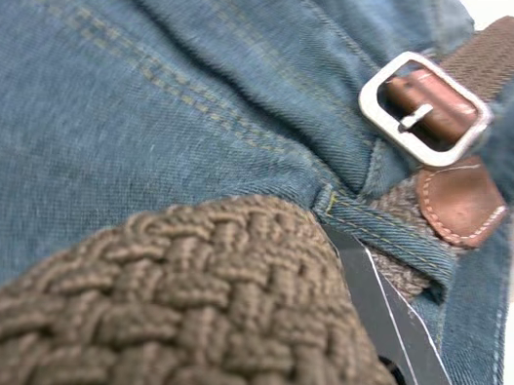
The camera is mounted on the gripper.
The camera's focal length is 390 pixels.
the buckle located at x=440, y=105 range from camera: 11.6 centimetres
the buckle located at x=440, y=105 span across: 3.7 centimetres
